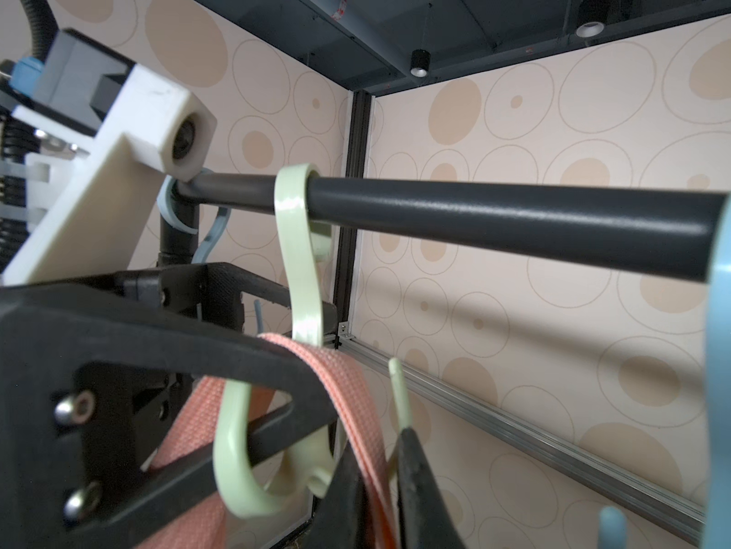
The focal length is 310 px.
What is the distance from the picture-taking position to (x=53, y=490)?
73 millimetres

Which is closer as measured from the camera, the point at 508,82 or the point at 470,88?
the point at 508,82

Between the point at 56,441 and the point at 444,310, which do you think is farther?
the point at 444,310

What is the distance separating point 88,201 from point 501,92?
0.538 meters

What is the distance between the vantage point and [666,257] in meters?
0.063

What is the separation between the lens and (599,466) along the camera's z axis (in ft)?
1.263

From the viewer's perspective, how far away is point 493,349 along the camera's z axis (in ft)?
1.623

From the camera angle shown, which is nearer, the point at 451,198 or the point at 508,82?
the point at 451,198

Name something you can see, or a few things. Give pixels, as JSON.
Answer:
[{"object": "pale green hook", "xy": [298, 284]}]

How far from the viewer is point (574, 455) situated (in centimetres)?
40.5

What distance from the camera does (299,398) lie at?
9.1 centimetres

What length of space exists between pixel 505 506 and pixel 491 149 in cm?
54.7

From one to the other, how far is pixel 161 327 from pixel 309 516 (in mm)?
912

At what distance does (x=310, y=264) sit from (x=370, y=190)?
3.5cm

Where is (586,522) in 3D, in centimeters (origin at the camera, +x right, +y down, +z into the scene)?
(31.2, 32.5, 41.3)

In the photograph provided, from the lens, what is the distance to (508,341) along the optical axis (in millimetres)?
476

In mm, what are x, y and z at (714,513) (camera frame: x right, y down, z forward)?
(78, 50, 64)

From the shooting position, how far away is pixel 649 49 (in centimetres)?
34.8
